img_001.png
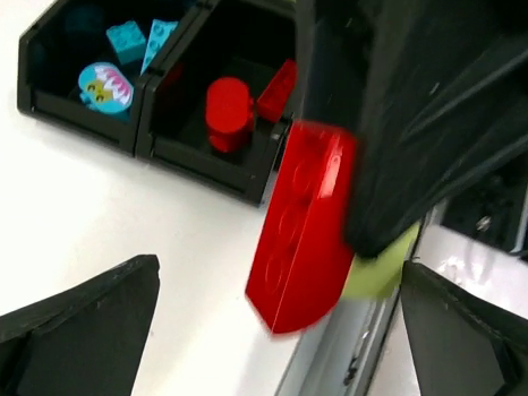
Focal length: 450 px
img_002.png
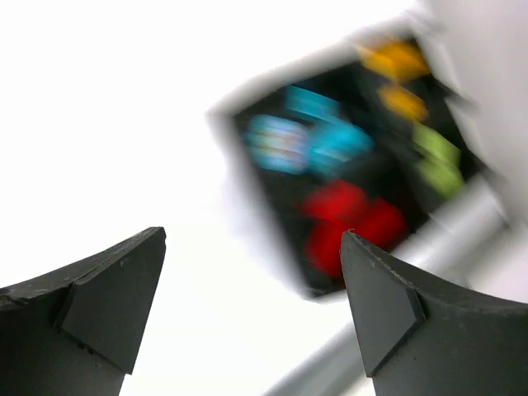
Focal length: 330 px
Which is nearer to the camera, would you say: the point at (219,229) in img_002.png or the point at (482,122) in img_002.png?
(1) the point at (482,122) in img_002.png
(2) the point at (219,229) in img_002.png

(2) the point at (219,229) in img_002.png

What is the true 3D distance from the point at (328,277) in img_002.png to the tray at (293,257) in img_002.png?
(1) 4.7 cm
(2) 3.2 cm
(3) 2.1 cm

(1) 4.7 cm

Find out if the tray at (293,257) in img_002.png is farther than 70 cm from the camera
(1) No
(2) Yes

(1) No

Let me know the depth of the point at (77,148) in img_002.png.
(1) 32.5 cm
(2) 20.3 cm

(1) 32.5 cm

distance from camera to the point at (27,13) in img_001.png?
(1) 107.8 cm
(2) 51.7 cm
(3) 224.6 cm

(2) 51.7 cm

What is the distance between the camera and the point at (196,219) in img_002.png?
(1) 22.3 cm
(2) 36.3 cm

(2) 36.3 cm

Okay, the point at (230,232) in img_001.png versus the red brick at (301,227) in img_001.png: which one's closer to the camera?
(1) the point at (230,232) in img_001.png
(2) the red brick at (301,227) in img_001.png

(2) the red brick at (301,227) in img_001.png

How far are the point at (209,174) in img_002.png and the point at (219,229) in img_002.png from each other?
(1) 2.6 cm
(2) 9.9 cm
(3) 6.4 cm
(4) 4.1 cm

(3) 6.4 cm

